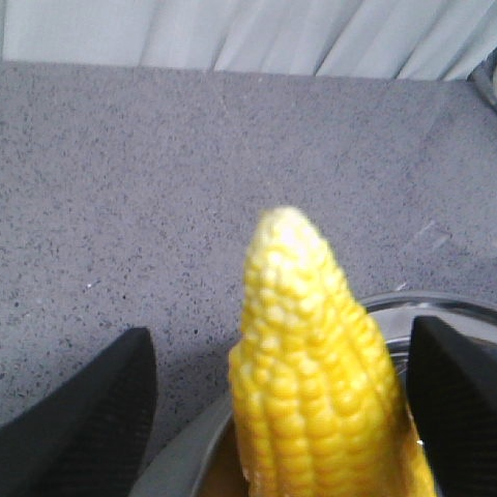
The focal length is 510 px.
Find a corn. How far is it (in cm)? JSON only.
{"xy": [324, 421], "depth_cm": 9.9}
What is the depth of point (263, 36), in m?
0.475
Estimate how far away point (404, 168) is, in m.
0.511
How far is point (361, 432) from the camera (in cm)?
10.2
